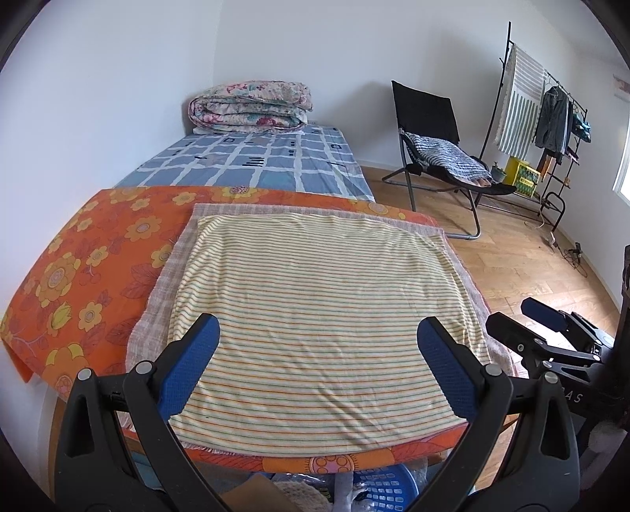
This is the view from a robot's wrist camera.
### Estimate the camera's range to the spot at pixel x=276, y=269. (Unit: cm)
approx. 41.9 cm

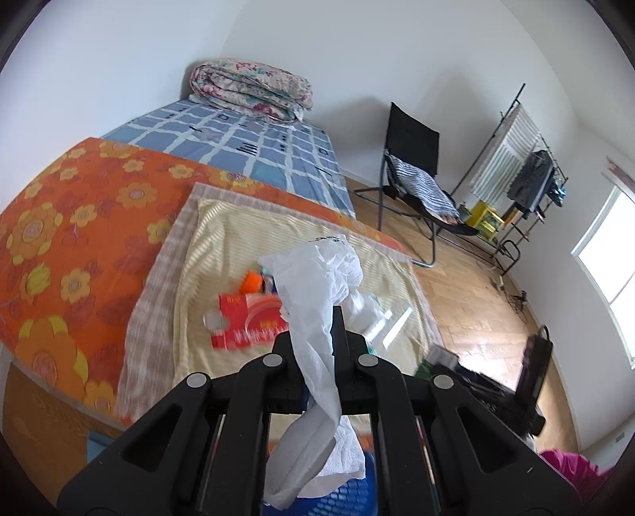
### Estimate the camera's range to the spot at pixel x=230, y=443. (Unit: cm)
approx. 4.2 cm

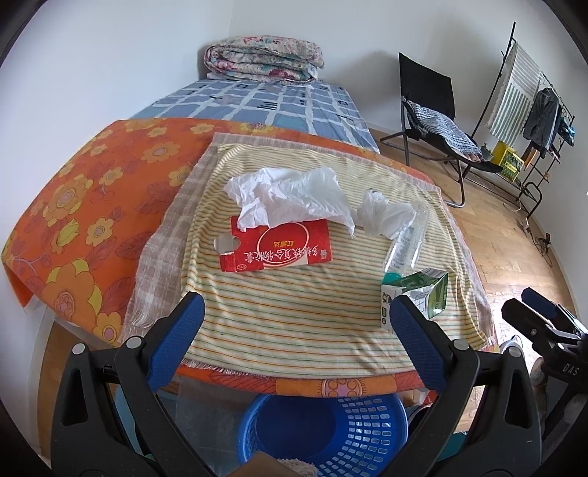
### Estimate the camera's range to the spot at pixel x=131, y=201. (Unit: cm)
approx. 34.3 cm

